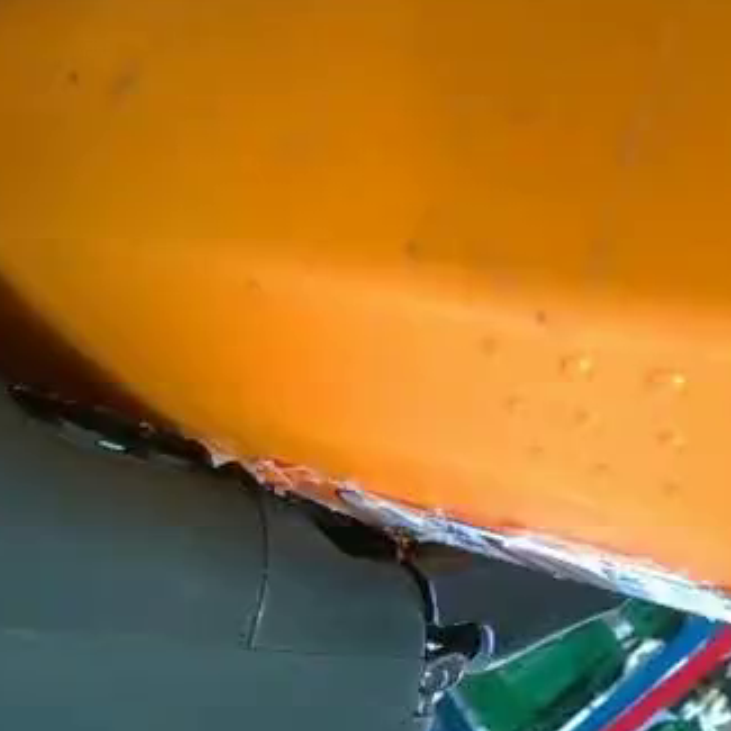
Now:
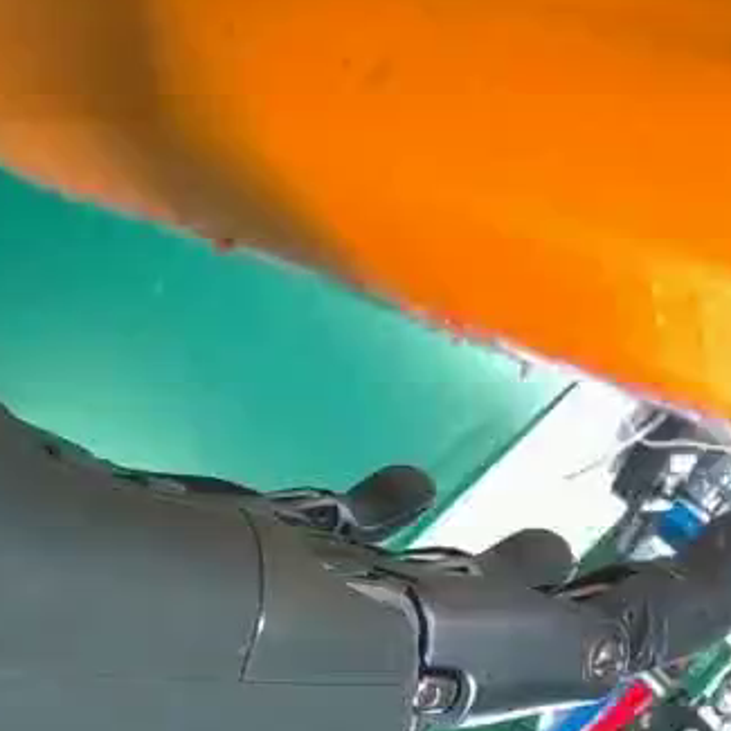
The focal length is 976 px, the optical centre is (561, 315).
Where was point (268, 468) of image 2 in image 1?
hidden
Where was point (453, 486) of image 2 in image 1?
hidden
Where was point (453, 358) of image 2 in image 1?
hidden
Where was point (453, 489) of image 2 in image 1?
hidden
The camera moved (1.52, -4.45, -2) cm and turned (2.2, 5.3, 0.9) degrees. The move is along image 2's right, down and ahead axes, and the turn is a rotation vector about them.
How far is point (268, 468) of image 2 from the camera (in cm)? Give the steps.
Same point in image 1: hidden, so can't triangulate
Depth by eye ≈ 59.0 cm
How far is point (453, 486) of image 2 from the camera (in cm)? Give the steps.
Same point in image 1: hidden, so can't triangulate
Depth by eye ≈ 85.7 cm
